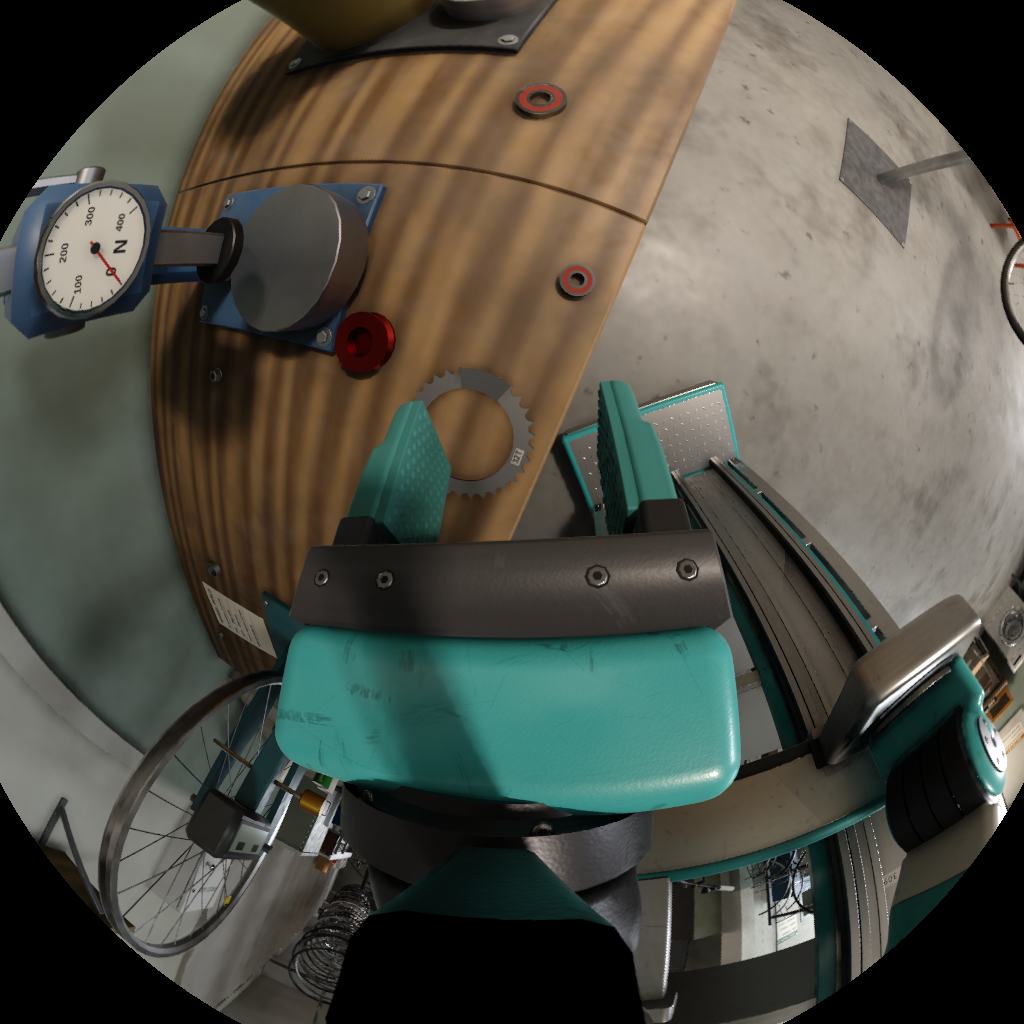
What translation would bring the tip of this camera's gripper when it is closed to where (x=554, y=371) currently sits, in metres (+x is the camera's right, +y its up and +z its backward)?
(0.036, 0.092, -0.160)

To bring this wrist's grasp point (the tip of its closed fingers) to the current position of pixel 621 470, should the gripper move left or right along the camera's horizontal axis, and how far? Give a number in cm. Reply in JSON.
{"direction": "right", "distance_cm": 2.6}

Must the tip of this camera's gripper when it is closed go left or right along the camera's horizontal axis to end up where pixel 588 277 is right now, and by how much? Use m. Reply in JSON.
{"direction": "right", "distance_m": 0.061}

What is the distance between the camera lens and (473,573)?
0.221 feet

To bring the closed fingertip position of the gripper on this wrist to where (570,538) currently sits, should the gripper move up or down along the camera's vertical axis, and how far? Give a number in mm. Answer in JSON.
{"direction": "down", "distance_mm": 36}

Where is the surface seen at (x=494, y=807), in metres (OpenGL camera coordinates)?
(-0.003, -0.046, -0.040)

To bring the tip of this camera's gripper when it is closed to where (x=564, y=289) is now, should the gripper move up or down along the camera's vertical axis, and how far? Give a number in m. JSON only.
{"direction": "up", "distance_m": 0.152}

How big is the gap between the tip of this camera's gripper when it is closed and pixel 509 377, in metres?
0.191

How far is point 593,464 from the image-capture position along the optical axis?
1.081 m

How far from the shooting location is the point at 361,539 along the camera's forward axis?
0.273 feet

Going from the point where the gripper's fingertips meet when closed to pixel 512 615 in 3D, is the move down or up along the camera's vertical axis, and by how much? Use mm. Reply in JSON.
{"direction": "down", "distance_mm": 50}

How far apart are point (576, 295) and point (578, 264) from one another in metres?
0.028

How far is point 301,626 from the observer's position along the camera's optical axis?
517 mm

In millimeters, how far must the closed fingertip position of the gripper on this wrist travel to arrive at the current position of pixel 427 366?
218

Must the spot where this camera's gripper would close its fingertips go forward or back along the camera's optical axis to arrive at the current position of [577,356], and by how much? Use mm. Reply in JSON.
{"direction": "forward", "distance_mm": 151}

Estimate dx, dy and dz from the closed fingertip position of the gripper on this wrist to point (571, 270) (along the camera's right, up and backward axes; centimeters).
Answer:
(4.7, 16.7, -10.9)

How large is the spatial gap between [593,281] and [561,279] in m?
0.026

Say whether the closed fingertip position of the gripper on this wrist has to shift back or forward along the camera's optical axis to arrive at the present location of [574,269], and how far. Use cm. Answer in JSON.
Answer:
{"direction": "forward", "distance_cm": 10.9}

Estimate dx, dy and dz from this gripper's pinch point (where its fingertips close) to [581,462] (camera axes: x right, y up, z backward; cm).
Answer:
(21.9, 12.6, -95.7)
